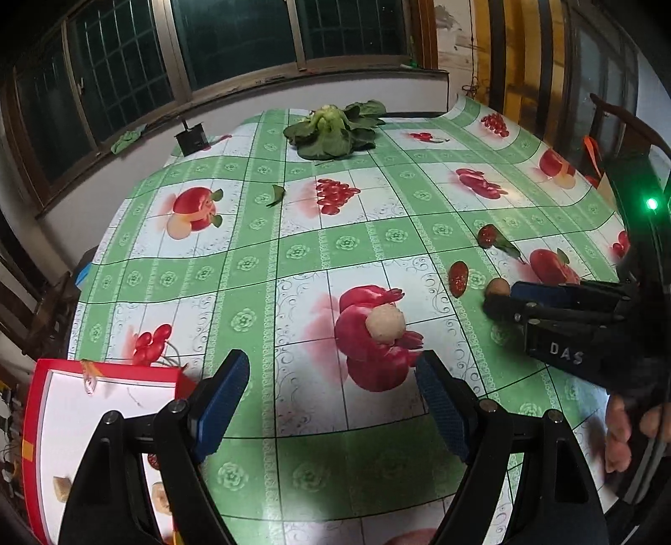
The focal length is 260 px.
Q: What's the z-distance of point (195, 206) from the camera? (in millimetres) No need to be exact. Don't use digits.
A: Two hundred ninety-seven millimetres.
Q: Is point (186, 150) nearer than 650 millimetres to the camera or not?
A: Yes.
Q: At what distance from the camera does point (503, 359) appear? (in millimetres) No need to be exact. Don't use digits.
A: One hundred fifty-three millimetres.
Q: Let me know the depth of point (493, 289). (in millimetres) No need to be exact. Don't use digits.
A: One hundred seventy-three millimetres.
